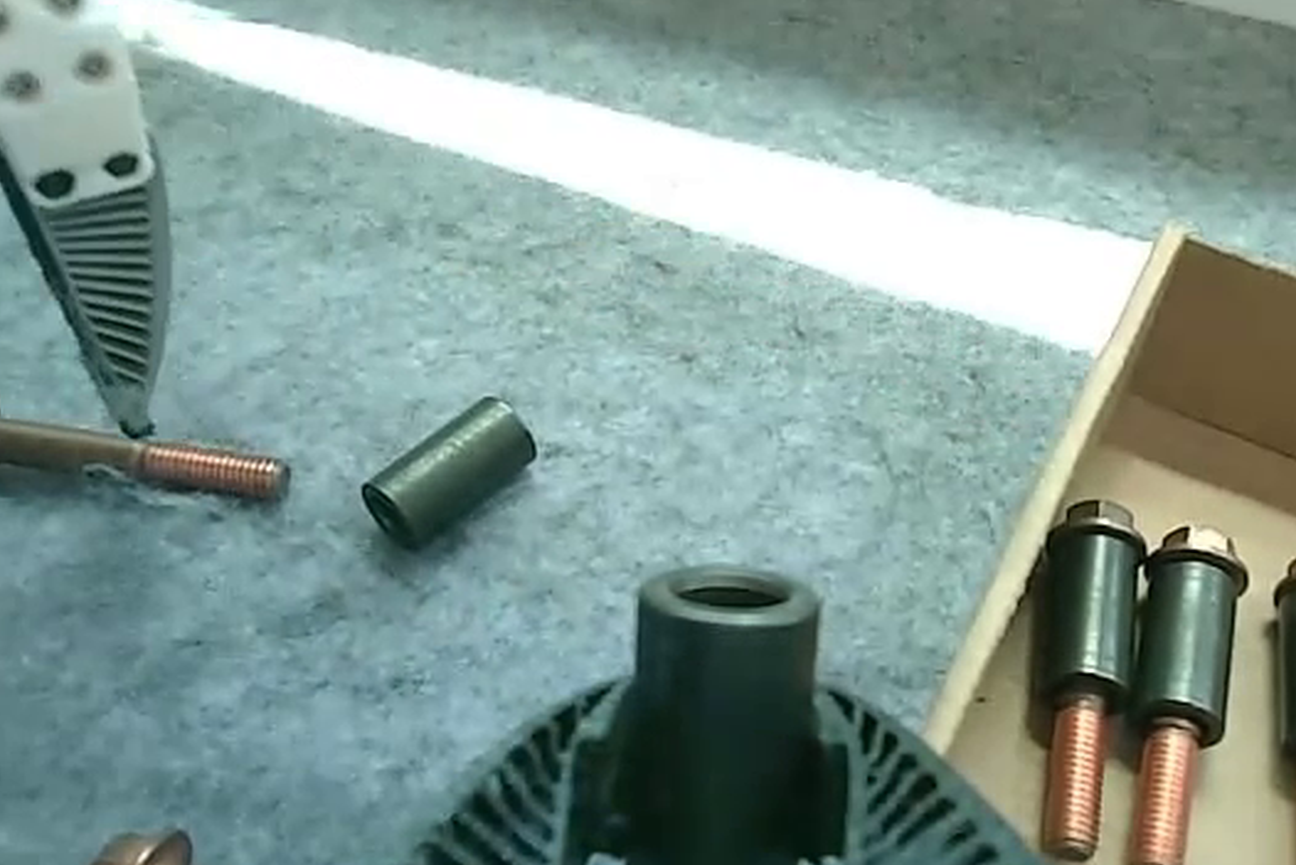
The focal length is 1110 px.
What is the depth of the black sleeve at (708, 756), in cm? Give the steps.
True size ≈ 2.2 cm
Edges: (615, 752), (824, 761)
Size in the image = √((824 − 615)² + (761 − 752)²) = 209 px
Distance from the camera = focal length × true size ÷ size in the image = 1110 × 2.2 ÷ 209 = 11.7 cm
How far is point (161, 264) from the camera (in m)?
0.20
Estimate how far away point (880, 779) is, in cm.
10.8
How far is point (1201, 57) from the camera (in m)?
0.38
